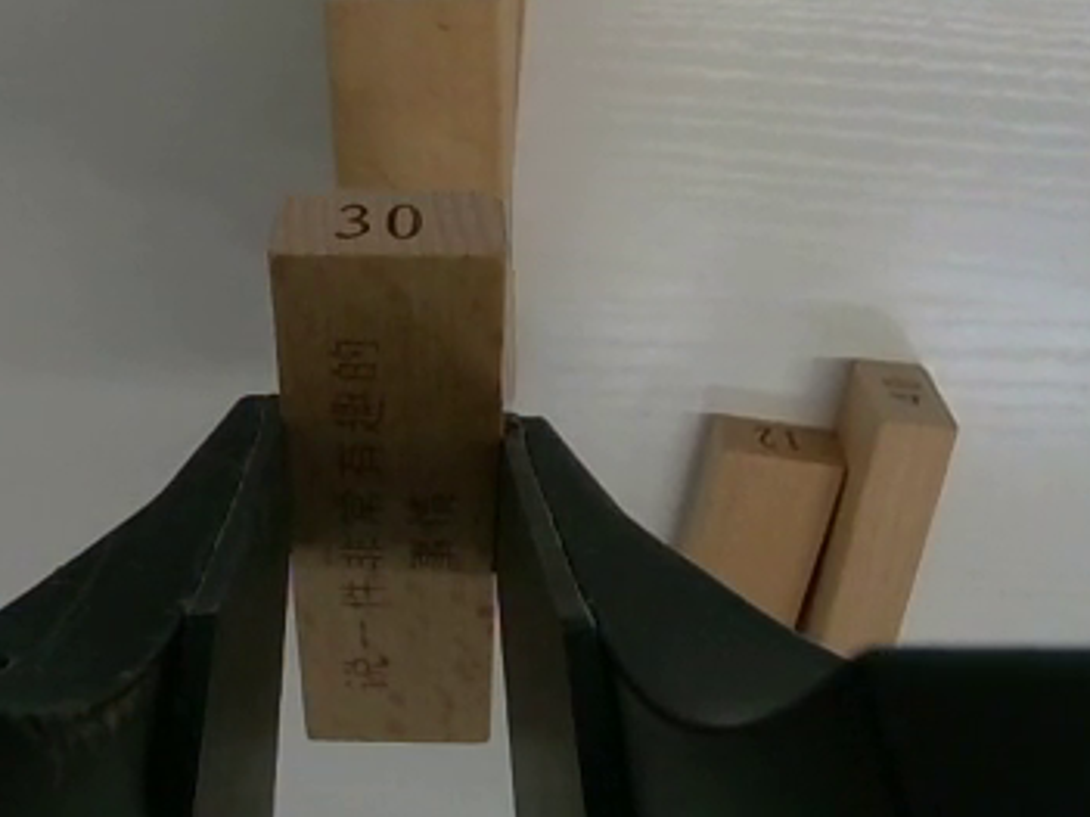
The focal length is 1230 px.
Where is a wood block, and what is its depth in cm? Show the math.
Position in the image: (771, 479)
Edge pixels: (696, 499), (828, 533)
Size in the image = sqrt((828 - 696)^2 + (533 - 499)^2) = 136 px
Actual size ≈ 2.7 cm
Depth = focal length * actual size / size in the image = 1230 * 2.7 / 136 = 24.4 cm
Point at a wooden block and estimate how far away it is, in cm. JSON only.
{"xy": [383, 278], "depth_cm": 11.8}
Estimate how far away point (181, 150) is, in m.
0.239
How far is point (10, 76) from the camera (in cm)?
23.6
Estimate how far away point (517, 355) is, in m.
0.250
